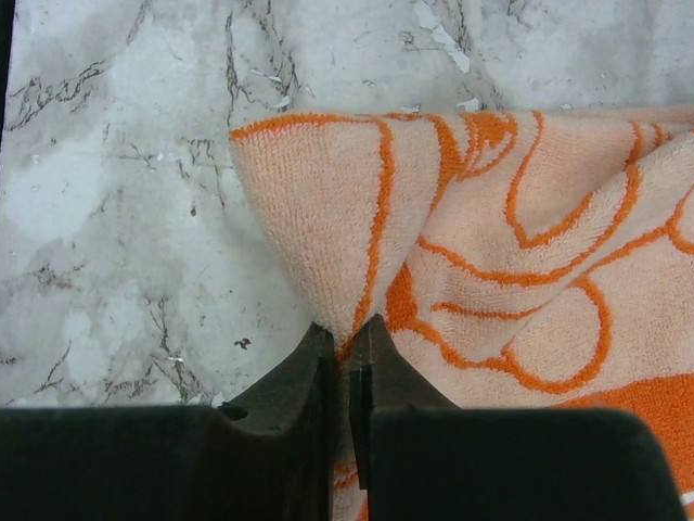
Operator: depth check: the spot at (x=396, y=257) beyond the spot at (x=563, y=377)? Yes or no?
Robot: No
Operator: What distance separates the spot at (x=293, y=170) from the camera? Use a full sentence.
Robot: Along the camera's viewing axis, the spot at (x=293, y=170) is 0.131 m out.
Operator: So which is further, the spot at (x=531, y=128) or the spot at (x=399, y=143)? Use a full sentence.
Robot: Ranking the spot at (x=531, y=128) and the spot at (x=399, y=143) by depth, the farther comes out as the spot at (x=531, y=128).
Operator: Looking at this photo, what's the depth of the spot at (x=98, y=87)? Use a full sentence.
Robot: The spot at (x=98, y=87) lies at roughly 0.180 m from the camera.
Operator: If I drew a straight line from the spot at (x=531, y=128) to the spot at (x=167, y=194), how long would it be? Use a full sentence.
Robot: Taking depth into account, the spot at (x=531, y=128) and the spot at (x=167, y=194) are 0.140 m apart.
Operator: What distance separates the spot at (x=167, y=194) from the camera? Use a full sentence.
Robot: The spot at (x=167, y=194) is at a depth of 0.181 m.
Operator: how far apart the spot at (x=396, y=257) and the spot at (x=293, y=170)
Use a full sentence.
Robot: The straight-line distance between the spot at (x=396, y=257) and the spot at (x=293, y=170) is 0.041 m.
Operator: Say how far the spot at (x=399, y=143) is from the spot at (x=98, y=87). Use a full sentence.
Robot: A string stretched from the spot at (x=399, y=143) to the spot at (x=98, y=87) would measure 0.118 m.
